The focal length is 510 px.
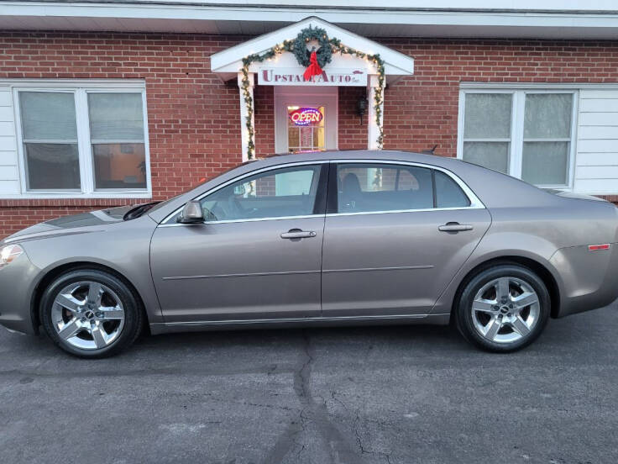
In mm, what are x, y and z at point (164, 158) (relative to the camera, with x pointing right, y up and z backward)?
(-2212, 1121, -7854)

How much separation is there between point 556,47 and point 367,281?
617 cm

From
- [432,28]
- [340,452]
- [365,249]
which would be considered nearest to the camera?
[340,452]

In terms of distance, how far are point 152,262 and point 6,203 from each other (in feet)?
17.3

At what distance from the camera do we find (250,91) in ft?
21.7

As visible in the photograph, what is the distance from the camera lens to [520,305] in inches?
157

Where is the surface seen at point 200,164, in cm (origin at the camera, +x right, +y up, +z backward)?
(-167, 104, -788)

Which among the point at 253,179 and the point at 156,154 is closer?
the point at 253,179

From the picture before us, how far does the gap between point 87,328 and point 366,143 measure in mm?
5269

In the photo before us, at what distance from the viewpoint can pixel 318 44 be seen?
632cm

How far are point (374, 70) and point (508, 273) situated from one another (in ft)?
11.7

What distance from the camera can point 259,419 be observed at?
3.09 m

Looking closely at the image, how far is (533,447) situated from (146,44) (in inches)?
285

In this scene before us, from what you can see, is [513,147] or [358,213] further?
[513,147]

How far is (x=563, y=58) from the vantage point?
799cm

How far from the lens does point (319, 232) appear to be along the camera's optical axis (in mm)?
3908

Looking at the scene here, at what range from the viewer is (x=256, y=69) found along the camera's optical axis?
21.2 ft

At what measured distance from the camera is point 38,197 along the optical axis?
7.88m

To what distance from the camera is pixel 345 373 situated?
374 cm

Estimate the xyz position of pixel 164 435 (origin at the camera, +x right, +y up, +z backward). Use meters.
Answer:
(-0.83, -1.17, -2.93)

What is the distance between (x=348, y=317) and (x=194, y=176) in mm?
4662

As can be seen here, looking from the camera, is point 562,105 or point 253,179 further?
point 562,105

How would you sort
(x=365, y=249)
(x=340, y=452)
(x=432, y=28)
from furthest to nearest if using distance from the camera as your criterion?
(x=432, y=28), (x=365, y=249), (x=340, y=452)
